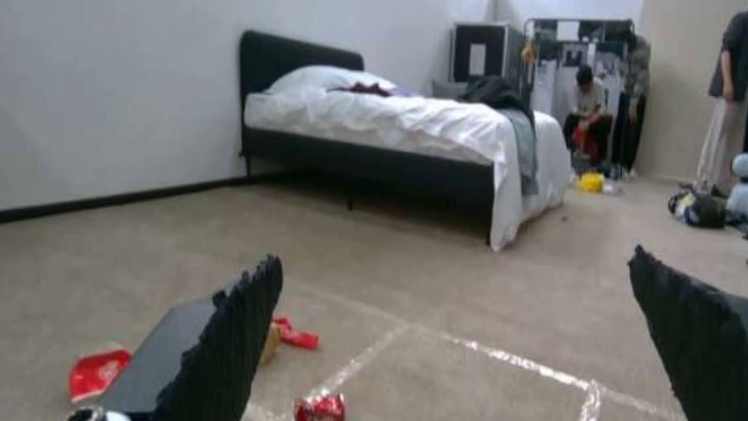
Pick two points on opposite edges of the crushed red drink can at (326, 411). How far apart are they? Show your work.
Real span ≈ 11.6 cm
Edges: (294, 416), (345, 409)
Span in pixels = √((345 - 294)² + (416 - 409)²) = 51 px
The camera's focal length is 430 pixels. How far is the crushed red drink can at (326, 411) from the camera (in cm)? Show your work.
Depth = focal length · real span / span in pixels = 430 · 11.6 / 51 = 97.8 cm
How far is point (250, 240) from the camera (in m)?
2.14
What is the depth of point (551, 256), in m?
2.29
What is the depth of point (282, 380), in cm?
114.6
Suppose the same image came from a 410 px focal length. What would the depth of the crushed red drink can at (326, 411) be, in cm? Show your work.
Depth = focal length · real span / span in pixels = 410 · 11.6 / 51 = 93.3 cm
